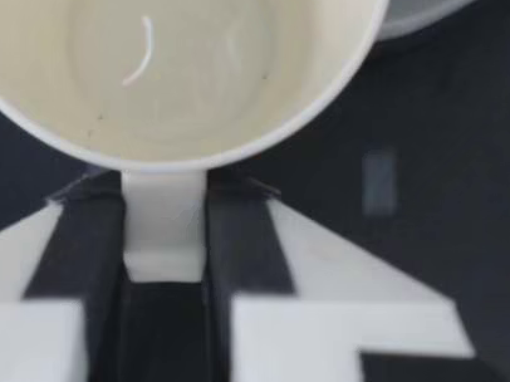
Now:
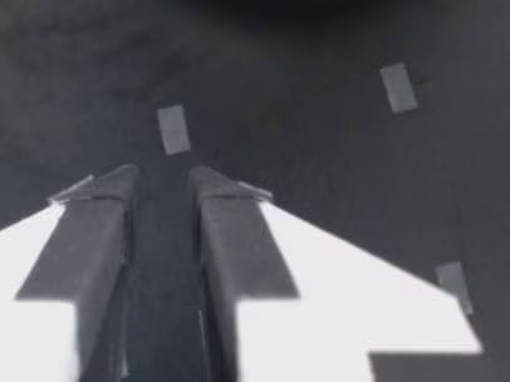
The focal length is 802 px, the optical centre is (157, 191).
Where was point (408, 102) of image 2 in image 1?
[387, 203]
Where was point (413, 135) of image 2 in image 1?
[383, 244]
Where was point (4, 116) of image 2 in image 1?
out of view
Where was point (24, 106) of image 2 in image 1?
out of view
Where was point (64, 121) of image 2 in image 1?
out of view
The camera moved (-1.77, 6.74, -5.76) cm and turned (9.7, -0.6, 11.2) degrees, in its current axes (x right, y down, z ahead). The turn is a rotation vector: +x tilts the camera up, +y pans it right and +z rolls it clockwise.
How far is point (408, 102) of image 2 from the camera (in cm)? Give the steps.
Match in image 1: (387, 203)
Lens distortion: small
Corrected for the turn = (387, 203) rotated by (-9.7, 0.6, -11.2) degrees = (410, 293)
Parallax in y = 293 - 102 = 191 px
Pixels from centre = 293 - 191 = 102 px
Depth = (focal length · move down - pixels from centre · move ahead) / parallax = (802 · 6.74 - 102 · (-5.76)) / 191 = (5405.48 - (-587.52)) / 191 = 5993 / 191 = 31.4 cm
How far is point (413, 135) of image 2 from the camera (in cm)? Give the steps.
Match in image 1: (383, 244)
Lens distortion: small
Corrected for the turn = (383, 244) rotated by (-9.7, 0.6, -11.2) degrees = (417, 335)
Parallax in y = 335 - 135 = 200 px
Pixels from centre = 335 - 191 = 144 px
Depth = (focal length · move down - pixels from centre · move ahead) / parallax = (802 · 6.74 - 144 · (-5.76)) / 200 = (5405.48 - (-829.44)) / 200 = 6234.92 / 200 = 31.2 cm
